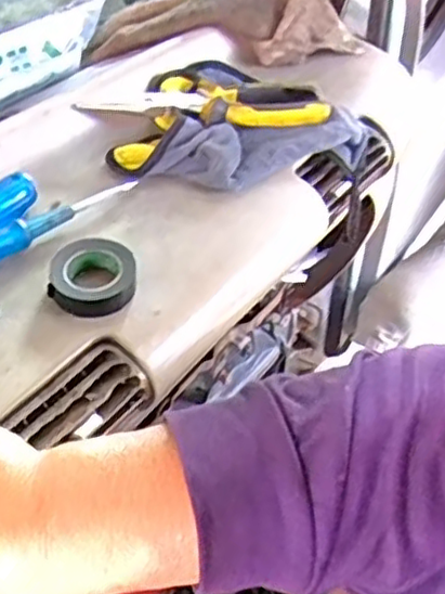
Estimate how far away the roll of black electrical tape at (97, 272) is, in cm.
49.2
